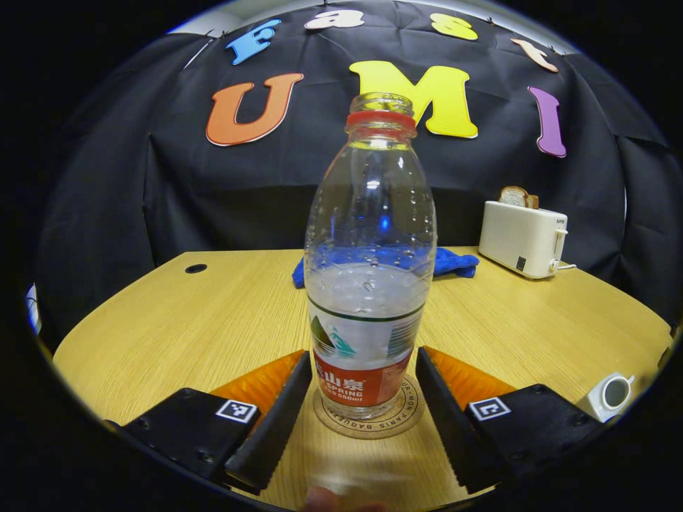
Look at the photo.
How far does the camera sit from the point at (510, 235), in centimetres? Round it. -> 37 centimetres.
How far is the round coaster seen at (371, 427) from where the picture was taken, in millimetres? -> 112 millimetres.
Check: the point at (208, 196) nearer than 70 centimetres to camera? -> Yep.
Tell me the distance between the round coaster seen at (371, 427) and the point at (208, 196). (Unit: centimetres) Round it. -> 64 centimetres.
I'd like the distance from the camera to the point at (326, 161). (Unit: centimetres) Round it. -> 49 centimetres.
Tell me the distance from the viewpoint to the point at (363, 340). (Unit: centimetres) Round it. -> 9 centimetres.
